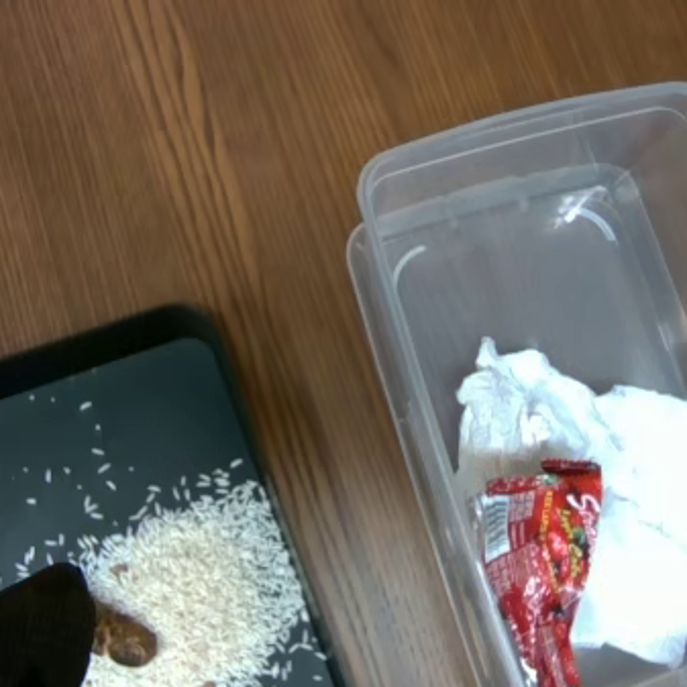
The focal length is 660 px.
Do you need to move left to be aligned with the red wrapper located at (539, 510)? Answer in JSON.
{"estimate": false}
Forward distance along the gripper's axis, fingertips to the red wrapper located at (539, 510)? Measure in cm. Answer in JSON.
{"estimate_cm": 19.3}
